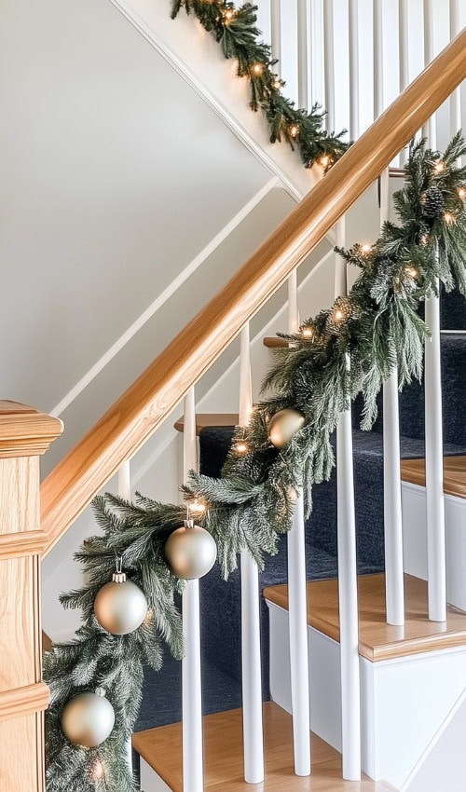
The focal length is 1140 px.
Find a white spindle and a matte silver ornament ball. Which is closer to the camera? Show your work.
White spindle: at (349, 572), depth ≈ 181.2 cm
Matte silver ornament ball: at (120, 606), depth ≈ 154.2 cm
Compare the depths: 154.2 < 181.2
Answer: matte silver ornament ball
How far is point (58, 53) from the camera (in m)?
2.53
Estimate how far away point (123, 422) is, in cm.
158.9
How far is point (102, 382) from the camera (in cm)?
260.4
